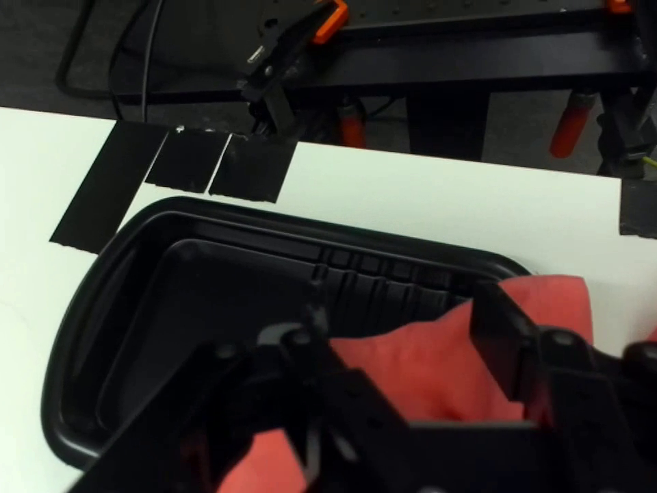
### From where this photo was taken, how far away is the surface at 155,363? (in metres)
0.288 metres

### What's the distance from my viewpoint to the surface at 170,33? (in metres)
0.436 metres

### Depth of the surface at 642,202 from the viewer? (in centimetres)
26.8 centimetres

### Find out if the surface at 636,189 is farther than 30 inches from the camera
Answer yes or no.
no

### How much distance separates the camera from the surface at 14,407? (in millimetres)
290 millimetres

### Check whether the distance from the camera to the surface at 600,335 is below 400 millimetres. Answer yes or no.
yes

